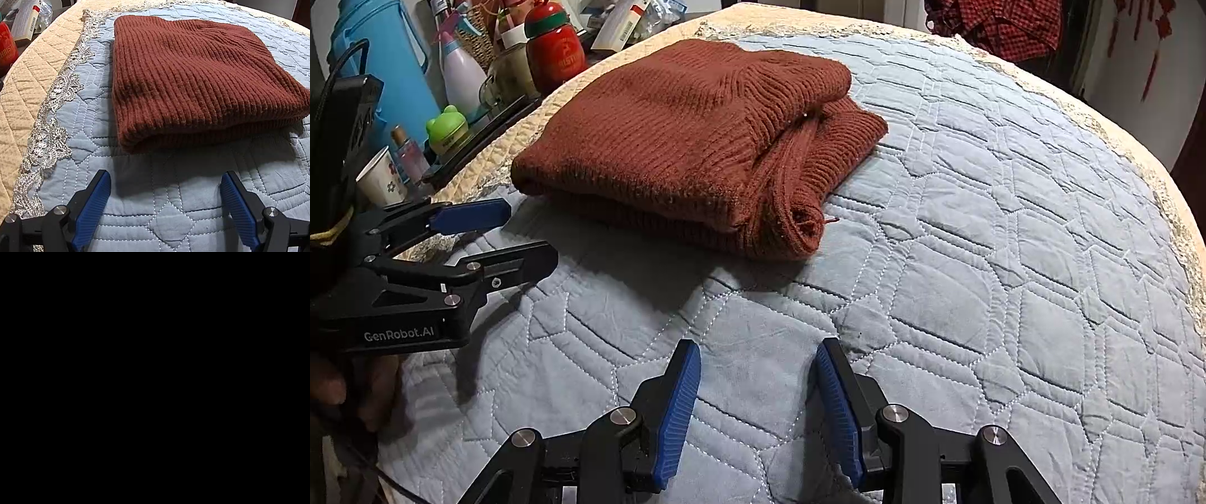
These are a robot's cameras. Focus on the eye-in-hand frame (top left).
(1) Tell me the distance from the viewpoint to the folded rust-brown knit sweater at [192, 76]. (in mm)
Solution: 119 mm
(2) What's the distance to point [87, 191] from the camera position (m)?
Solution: 0.090 m
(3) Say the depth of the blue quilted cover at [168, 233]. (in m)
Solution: 0.097 m
